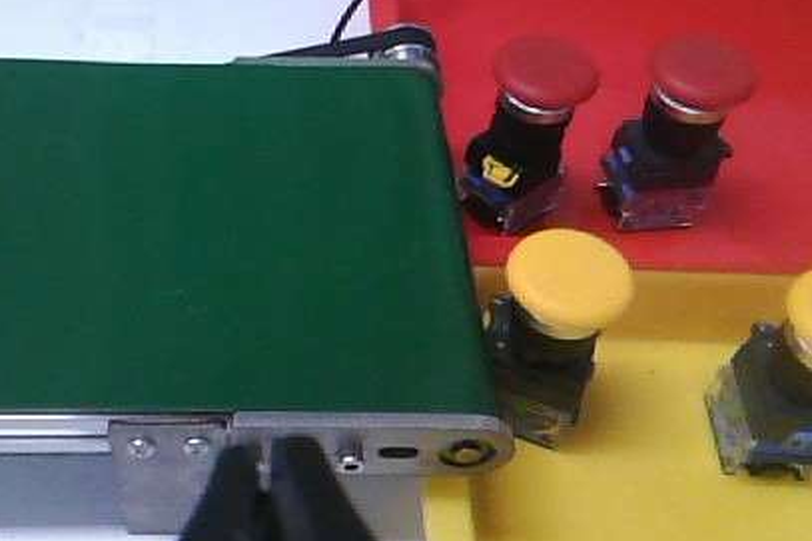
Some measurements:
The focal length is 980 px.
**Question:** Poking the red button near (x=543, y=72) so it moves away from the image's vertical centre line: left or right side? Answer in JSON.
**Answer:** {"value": "left"}

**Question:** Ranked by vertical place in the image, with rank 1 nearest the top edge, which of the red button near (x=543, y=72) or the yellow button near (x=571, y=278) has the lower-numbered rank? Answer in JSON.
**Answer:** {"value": "the red button"}

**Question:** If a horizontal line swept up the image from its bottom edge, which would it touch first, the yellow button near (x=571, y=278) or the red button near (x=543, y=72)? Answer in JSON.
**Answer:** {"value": "the yellow button"}

